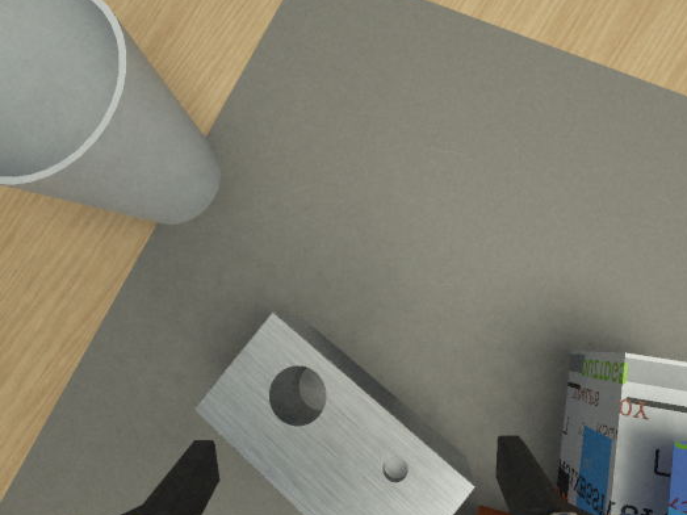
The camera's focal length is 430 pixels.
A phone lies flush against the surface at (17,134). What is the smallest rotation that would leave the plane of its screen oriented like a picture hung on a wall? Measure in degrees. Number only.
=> 7
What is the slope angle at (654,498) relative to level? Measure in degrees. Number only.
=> 0
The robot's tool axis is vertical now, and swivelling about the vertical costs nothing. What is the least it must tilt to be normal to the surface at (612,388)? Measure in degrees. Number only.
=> 90
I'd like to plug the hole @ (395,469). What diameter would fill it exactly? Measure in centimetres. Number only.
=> 1.1
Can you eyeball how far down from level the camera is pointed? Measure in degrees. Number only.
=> 74
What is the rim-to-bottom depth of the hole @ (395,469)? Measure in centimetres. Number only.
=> 0.6
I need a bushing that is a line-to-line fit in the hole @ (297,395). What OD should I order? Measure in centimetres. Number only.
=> 2.7
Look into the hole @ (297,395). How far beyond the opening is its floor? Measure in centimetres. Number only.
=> 4.6
